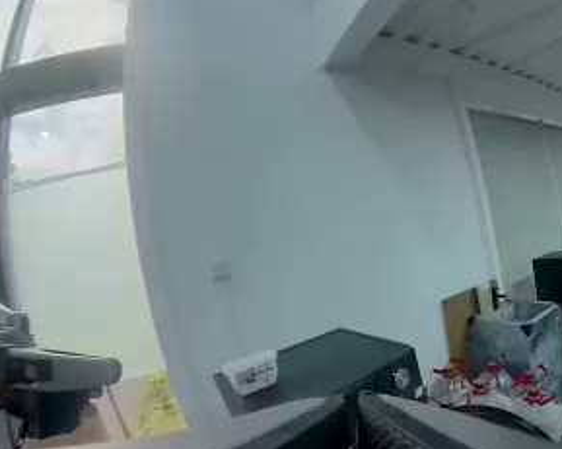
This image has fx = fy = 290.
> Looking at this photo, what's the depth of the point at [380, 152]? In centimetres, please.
approximately 185 cm
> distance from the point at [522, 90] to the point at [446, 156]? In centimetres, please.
approximately 165 cm
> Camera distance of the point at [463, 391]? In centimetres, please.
approximately 114 cm
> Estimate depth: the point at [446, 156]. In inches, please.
approximately 79 in
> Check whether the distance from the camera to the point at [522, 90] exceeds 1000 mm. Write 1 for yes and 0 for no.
1
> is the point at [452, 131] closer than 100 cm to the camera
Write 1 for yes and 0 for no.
0
